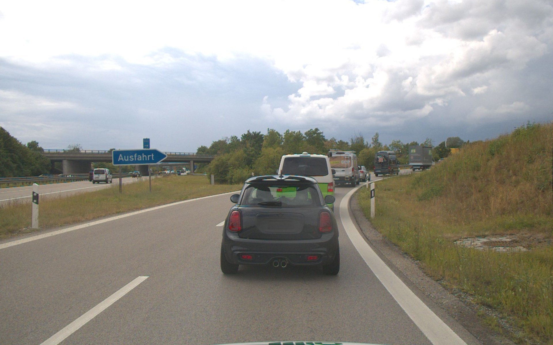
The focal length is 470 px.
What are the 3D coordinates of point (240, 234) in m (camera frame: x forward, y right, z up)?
(6.48, -0.57, -0.86)

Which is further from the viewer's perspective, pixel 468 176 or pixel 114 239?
pixel 468 176

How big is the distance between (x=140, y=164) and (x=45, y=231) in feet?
64.0

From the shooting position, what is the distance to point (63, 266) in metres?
7.29

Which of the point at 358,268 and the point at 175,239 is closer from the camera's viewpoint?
the point at 358,268

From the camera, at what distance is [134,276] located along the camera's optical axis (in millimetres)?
6752

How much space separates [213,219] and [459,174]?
1409 cm

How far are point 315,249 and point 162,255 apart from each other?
130 inches

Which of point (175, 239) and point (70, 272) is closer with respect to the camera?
point (70, 272)

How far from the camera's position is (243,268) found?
21.0 feet

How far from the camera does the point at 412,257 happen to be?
28.1 feet

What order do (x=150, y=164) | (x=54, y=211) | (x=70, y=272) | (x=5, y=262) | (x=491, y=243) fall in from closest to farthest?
(x=70, y=272), (x=5, y=262), (x=491, y=243), (x=54, y=211), (x=150, y=164)

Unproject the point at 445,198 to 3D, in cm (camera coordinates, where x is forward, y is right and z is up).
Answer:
(1988, 702, -119)

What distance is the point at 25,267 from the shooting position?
7.25 m

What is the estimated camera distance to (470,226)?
12.2 meters

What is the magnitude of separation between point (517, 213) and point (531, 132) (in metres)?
7.98

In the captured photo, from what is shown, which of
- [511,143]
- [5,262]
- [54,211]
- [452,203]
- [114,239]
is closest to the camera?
[5,262]

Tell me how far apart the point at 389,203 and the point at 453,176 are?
530 centimetres

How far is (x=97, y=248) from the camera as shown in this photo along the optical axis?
9.00 m

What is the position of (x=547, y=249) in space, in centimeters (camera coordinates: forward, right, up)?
(830, 476, -137)

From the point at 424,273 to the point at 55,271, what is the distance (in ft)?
18.5

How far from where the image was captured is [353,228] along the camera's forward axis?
1204 cm

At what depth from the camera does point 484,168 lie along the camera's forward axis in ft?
62.3
